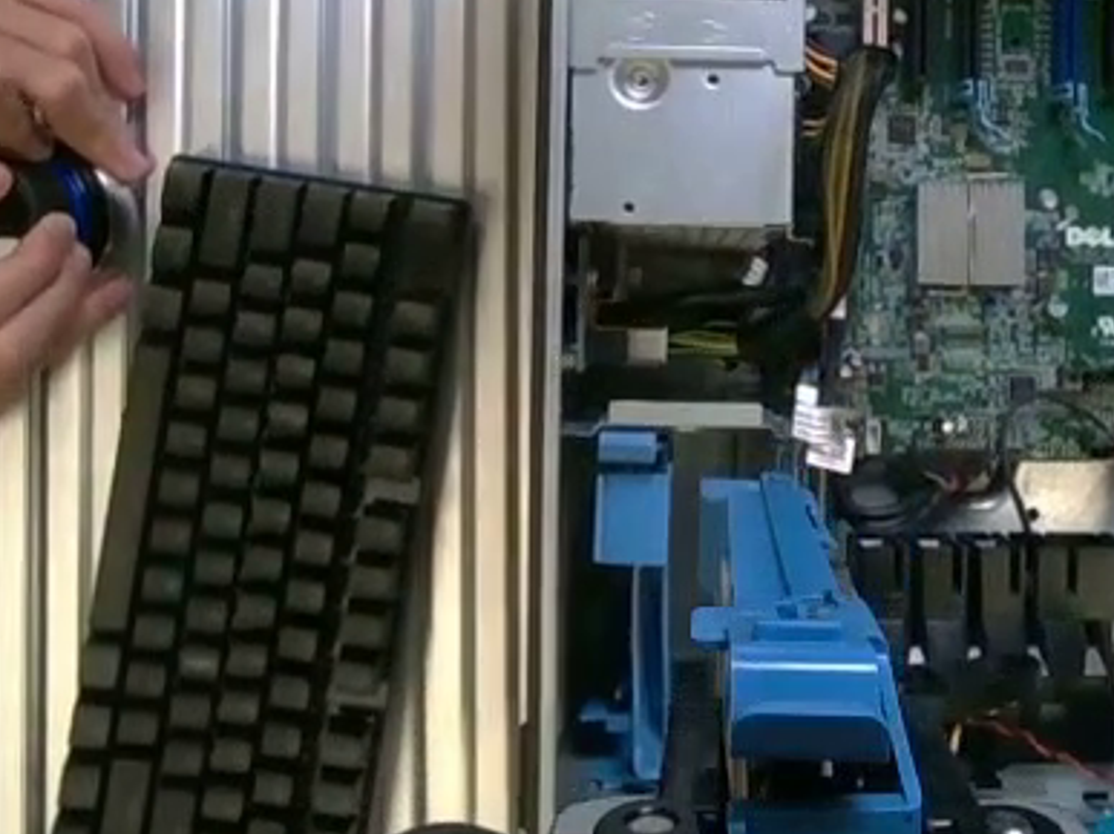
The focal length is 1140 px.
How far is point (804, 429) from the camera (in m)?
0.416
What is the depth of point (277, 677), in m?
0.444
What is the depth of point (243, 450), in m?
0.448
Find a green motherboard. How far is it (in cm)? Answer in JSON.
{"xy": [1112, 268], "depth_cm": 47.1}
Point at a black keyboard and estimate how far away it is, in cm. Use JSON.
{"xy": [269, 513], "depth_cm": 44.5}
